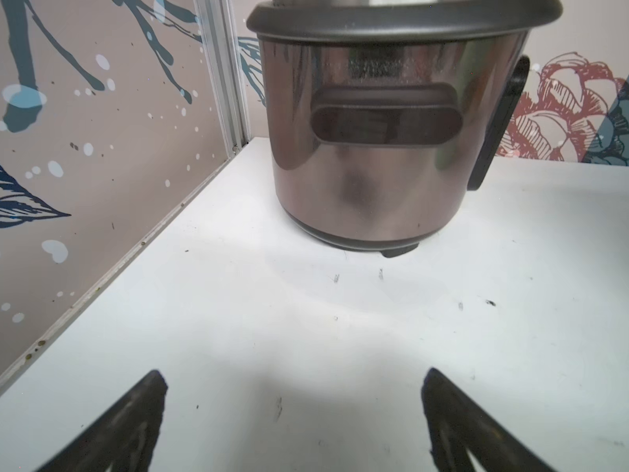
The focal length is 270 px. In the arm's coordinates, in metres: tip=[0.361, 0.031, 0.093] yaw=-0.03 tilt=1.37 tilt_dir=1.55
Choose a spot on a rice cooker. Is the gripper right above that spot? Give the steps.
Rice cooker: pixel (376, 135)
Where the gripper would land: (298, 454)
Error right in the image ≈ 0.047 m
Error up in the image ≈ 0.094 m
Image right, in the arm's axes = (cos(yaw), sin(yaw)) = (cos(-0.03), sin(-0.03)) = (1.000, -0.030)
Image up, in the arm's axes = (-sin(yaw), cos(yaw)) = (0.030, 1.000)
Move = error right × image right + error up × image up = 0.047 × (1.000, -0.030) + 0.094 × (0.030, 1.000) = (0.050, 0.093) m
Target = tip + move = (0.361, 0.031) + (0.050, 0.093) = (0.411, 0.124) m
Distance to move = √(0.050² + 0.093²) = 0.106 m
Lined up (within 0.02 m)? 0.106 ≥ 0.02, so no
